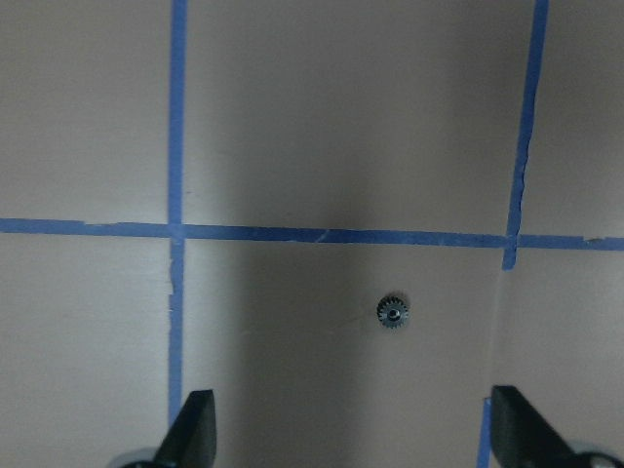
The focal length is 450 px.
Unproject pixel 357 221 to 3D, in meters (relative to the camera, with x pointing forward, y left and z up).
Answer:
(0.325, -0.031, 0.010)

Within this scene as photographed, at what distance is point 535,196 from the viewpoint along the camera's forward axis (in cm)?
32.8

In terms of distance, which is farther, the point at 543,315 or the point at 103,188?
the point at 543,315

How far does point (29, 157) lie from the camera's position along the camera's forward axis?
1.007ft

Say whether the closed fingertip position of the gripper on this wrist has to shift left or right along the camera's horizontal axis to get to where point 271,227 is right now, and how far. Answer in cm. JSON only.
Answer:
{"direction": "left", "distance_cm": 4.3}

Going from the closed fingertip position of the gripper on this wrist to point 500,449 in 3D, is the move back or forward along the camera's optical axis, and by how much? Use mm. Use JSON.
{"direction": "back", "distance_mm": 23}

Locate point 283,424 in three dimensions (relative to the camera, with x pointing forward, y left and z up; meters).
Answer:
(0.348, 0.024, -0.145)

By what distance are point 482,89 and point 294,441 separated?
0.295 m

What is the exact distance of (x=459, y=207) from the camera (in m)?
0.327

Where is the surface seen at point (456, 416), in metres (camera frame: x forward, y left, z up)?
(0.354, -0.111, -0.142)

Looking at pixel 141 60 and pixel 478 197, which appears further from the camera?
pixel 478 197

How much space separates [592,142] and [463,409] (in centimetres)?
22.1

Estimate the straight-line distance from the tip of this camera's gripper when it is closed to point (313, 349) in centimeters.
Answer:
18.2

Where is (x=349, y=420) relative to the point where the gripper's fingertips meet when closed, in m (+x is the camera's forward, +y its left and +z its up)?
(0.190, -0.015, -0.086)

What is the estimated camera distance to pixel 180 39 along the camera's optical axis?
0.982 ft

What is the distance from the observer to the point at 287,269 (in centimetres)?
32.8

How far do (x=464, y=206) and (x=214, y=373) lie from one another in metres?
0.222

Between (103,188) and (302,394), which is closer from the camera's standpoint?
(103,188)

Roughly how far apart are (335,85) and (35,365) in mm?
296

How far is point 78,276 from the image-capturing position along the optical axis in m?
0.322

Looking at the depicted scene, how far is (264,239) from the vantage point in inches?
12.73

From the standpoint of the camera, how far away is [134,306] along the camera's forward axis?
0.327 meters

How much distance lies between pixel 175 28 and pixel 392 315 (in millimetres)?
248

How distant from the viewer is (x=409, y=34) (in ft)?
1.004

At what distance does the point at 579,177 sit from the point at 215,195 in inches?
10.32
